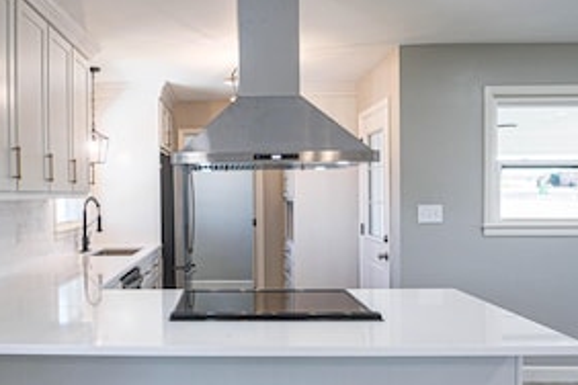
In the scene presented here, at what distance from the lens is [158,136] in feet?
14.3

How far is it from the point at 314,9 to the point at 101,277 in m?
1.90

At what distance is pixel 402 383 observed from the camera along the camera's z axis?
192 cm

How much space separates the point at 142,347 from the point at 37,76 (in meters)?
1.57

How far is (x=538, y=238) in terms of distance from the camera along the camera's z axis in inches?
165

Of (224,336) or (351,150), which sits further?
(351,150)

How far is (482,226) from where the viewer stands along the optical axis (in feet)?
13.6

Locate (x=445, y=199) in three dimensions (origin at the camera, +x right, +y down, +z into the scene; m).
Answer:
(1.07, 0.05, 4.11)

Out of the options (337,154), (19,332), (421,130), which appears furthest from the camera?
(421,130)

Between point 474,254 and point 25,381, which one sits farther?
point 474,254

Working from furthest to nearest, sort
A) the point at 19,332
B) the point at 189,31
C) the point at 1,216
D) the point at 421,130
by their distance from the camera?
the point at 421,130, the point at 189,31, the point at 1,216, the point at 19,332

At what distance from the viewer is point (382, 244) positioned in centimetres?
450

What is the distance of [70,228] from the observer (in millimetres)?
3936

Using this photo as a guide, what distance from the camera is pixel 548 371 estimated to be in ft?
13.8

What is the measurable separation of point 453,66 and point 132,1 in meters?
2.40

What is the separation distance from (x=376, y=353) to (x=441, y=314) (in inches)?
21.3

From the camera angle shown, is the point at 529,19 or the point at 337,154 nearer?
the point at 337,154

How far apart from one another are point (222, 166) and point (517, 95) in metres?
2.73

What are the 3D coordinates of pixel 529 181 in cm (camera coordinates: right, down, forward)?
(168, -8, 429)

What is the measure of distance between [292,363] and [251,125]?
907 mm

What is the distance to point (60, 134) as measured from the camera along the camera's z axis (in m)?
2.75

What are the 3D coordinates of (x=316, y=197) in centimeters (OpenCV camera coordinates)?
(21, 5, 531)

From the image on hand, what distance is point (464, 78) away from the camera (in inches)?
162
